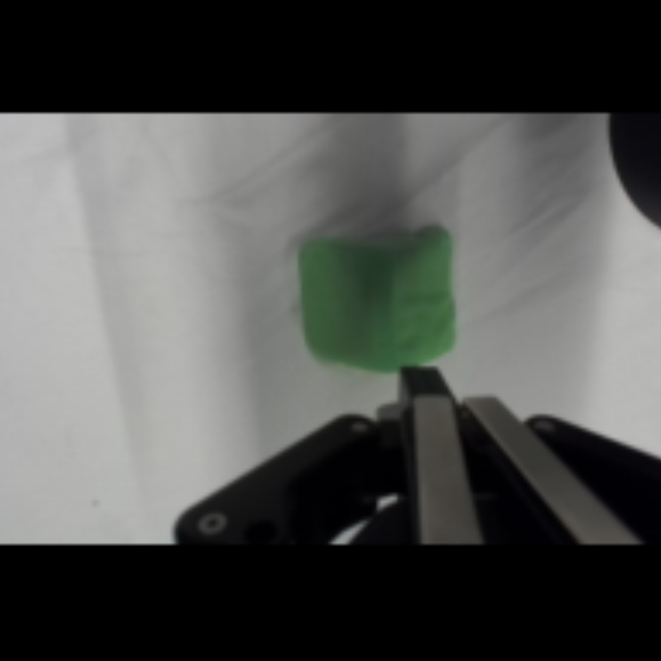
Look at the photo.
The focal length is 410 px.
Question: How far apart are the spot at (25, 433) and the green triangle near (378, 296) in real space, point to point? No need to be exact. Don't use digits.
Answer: Two hundred seventy-six millimetres.

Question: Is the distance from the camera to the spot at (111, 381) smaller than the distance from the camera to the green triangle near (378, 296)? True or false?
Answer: False.

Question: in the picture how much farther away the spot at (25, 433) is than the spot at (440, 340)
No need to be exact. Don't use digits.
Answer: Forty millimetres.

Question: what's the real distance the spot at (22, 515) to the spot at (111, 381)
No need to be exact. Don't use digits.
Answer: One hundred thirty-eight millimetres.

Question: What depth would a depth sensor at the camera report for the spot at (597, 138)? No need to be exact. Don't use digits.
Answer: Two hundred fifty-six millimetres.

